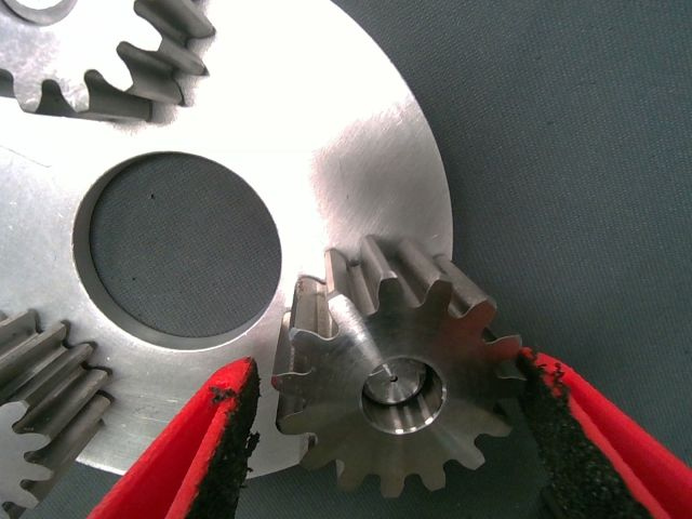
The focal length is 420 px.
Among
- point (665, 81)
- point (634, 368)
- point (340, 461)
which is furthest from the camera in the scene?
point (634, 368)

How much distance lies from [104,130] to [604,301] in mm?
140

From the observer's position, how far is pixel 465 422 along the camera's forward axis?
3.29 inches

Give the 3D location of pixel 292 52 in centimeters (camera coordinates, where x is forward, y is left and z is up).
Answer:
(9.1, 1.3, 4.4)

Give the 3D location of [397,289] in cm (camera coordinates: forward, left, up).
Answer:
(7.5, -0.8, -0.6)

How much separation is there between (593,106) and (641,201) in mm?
31

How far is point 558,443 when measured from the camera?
0.073 metres

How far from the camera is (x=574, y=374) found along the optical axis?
78 millimetres

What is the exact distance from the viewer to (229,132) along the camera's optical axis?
9.5cm

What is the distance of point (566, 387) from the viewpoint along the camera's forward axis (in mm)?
75

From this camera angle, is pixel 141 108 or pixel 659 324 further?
pixel 659 324

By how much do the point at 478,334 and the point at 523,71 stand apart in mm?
68

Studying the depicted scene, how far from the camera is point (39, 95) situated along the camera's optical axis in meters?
0.067

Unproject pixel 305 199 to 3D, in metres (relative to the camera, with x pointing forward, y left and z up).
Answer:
(0.100, 0.011, 0.013)

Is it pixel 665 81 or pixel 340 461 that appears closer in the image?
pixel 340 461

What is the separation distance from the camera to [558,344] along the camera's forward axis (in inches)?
4.92

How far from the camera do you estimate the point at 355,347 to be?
0.077m

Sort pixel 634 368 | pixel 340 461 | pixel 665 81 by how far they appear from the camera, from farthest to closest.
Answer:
pixel 634 368
pixel 665 81
pixel 340 461

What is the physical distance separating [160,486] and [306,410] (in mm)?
27

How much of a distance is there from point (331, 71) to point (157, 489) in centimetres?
8.6

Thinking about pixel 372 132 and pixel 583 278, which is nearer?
pixel 372 132

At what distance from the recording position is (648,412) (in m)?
0.134

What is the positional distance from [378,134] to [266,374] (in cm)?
6.9
